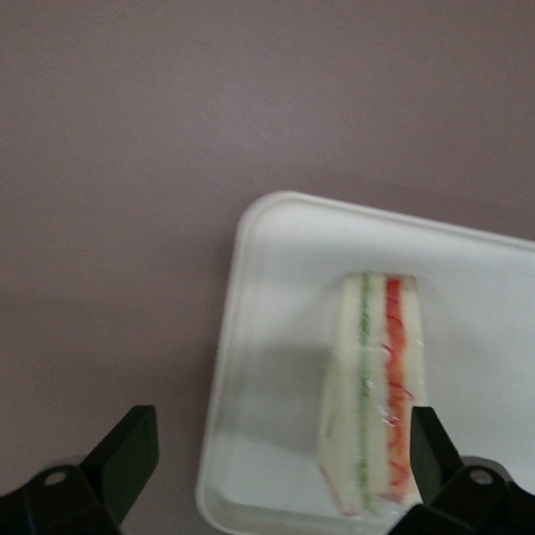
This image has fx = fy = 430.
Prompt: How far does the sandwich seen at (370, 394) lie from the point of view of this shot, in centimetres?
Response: 25.0 cm

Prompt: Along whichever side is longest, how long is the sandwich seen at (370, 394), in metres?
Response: 0.145 m

